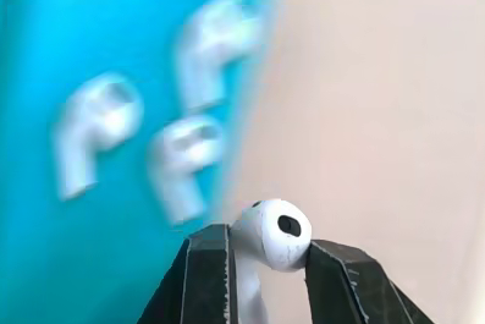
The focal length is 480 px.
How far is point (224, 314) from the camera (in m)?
0.068
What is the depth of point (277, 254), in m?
0.098
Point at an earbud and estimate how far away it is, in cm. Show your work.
Location: (102, 115)
Edge pixels: (57, 171), (128, 83)
Apparent size = √((128 - 57)² + (171 - 83)²) = 113 px
Actual size ≈ 3.1 cm
Distance from the camera = focal length · actual size / apparent size = 480 · 3.1 / 113 = 13.2 cm
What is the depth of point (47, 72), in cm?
12.3
